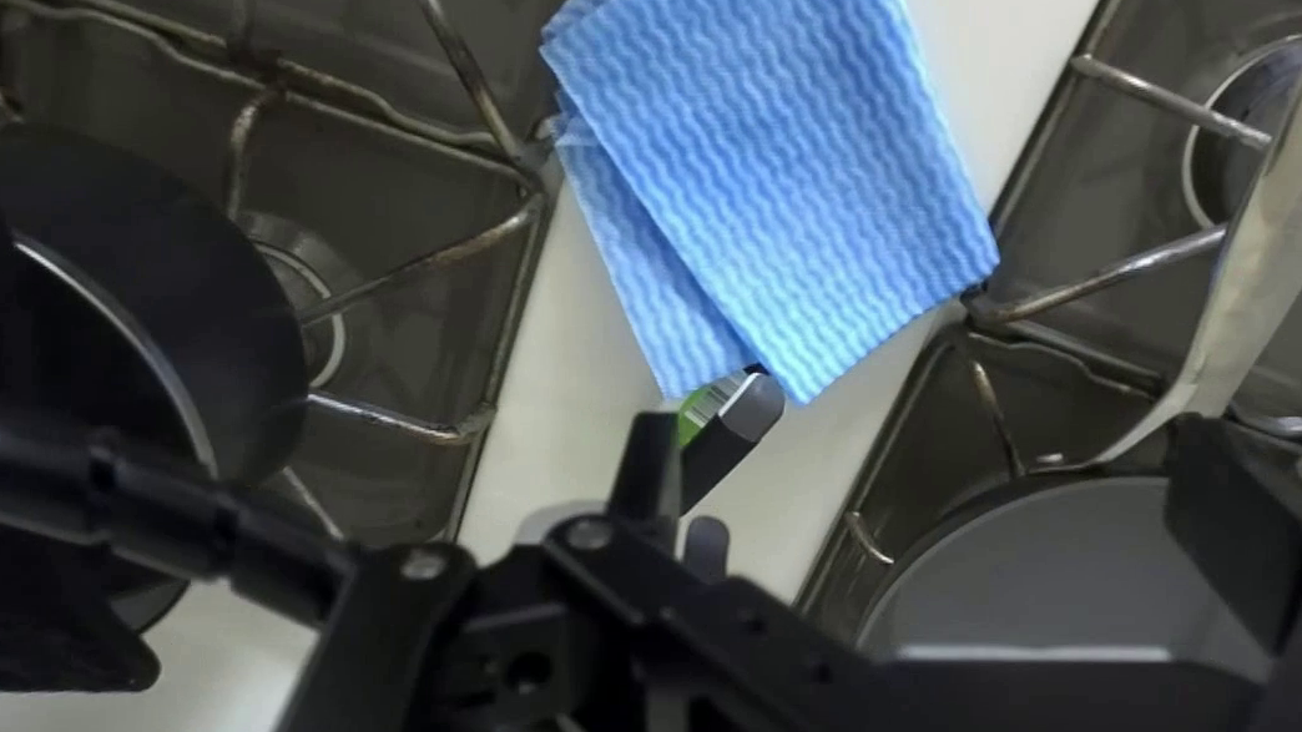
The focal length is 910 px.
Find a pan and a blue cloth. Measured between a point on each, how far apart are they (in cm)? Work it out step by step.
Pan: at (1056, 577), depth ~ 37.7 cm
Blue cloth: at (757, 151), depth ~ 35.4 cm
Offset in the image plane ~ 21.1 cm
Depth offset = 37.7 - 35.4 = 2.3 cm
Distance = sqrt(offset in the image plane**2 + depth offset**2) = sqrt(21.1**2 + 2.3**2) = 21.2 cm
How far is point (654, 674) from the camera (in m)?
0.095
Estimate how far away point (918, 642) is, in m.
0.395
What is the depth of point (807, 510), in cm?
43.9
